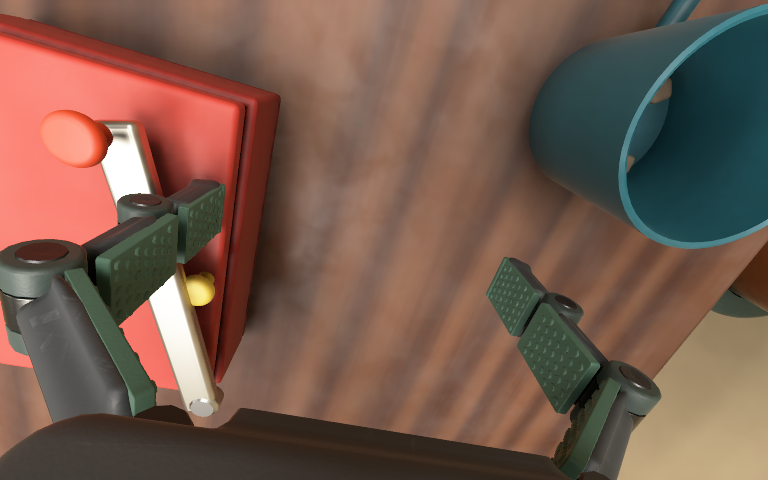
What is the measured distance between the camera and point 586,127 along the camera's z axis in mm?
150

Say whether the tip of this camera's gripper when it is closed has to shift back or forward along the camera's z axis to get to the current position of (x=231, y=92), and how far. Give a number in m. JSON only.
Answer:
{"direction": "back", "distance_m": 0.019}

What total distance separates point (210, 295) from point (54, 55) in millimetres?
111

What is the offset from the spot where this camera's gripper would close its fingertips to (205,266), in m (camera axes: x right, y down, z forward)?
(-0.082, 0.011, 0.003)

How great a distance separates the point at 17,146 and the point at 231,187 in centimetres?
8.6

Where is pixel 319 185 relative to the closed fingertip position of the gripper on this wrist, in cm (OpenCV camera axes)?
(-3.3, -3.7, 5.1)

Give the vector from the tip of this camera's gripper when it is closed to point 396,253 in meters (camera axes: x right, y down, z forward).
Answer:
(0.017, 0.008, 0.074)

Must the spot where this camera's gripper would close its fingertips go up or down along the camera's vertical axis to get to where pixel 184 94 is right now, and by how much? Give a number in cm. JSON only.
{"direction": "up", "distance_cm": 6.1}

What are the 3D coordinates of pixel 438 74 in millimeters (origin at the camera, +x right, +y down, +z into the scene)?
(31, -95, 197)

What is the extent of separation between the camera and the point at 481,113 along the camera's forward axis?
0.678 ft

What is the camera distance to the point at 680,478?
884mm

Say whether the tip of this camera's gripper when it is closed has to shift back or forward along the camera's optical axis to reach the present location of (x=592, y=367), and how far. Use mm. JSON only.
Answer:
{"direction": "back", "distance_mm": 60}

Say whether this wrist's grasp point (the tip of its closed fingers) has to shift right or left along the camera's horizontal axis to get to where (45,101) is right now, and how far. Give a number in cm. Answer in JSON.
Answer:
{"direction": "left", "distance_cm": 12.8}

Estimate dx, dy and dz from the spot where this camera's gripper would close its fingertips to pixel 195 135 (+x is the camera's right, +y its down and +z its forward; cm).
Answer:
(-7.2, -4.7, -2.4)

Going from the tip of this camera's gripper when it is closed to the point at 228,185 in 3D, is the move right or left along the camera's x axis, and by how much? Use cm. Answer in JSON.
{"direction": "left", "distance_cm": 6.3}

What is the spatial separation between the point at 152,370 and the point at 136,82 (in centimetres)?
15.7

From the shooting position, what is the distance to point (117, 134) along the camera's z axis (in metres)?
0.126

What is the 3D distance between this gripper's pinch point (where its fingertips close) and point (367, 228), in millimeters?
66

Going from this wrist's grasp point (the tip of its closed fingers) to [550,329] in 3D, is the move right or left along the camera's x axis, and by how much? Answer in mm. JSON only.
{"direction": "right", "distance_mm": 72}

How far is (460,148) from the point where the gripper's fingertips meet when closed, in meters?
0.093
